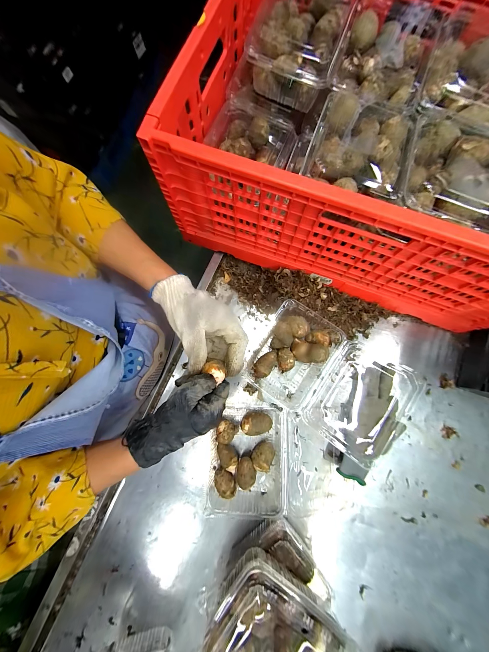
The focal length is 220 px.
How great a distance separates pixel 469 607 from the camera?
37.6 centimetres

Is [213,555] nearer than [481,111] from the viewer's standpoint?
No

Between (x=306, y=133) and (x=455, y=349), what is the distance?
1.621 ft

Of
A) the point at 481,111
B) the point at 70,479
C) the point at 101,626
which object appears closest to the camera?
the point at 70,479

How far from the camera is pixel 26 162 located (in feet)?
0.757

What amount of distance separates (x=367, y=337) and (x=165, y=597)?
23.56 inches

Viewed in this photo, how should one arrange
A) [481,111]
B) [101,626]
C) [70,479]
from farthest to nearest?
[101,626] → [481,111] → [70,479]

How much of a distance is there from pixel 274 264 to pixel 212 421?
0.309 meters

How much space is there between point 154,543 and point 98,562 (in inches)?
3.94

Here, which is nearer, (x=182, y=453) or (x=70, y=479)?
(x=70, y=479)

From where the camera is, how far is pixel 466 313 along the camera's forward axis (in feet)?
1.283

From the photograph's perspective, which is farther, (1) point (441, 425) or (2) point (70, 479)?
(1) point (441, 425)

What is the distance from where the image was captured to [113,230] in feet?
0.937

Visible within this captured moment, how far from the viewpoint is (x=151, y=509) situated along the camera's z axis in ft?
1.358

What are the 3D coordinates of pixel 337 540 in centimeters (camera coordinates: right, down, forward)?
(16.6, 38.2, 39.7)

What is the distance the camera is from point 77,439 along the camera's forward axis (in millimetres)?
248

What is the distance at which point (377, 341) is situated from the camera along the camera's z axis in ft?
1.493

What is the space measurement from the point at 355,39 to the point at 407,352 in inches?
20.22

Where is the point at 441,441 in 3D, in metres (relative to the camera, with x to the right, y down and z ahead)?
(0.367, 0.215, 0.416)

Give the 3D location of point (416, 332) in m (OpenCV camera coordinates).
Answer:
(0.353, 0.013, 0.457)

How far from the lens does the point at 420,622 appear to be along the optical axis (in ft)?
1.226

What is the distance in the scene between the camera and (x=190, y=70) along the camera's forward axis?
0.977 feet

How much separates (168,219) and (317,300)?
5.000 ft
